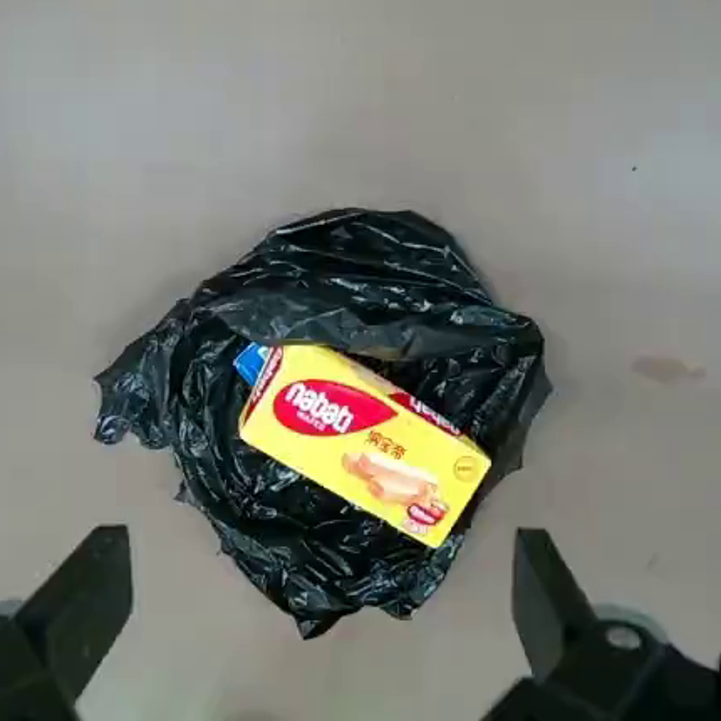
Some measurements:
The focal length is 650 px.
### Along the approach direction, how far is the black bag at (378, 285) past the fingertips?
The approach-axis offset between the TCP and the black bag at (378, 285) is 0.421m.

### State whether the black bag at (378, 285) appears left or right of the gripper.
With respect to the fingers, the black bag at (378, 285) is located on the right.

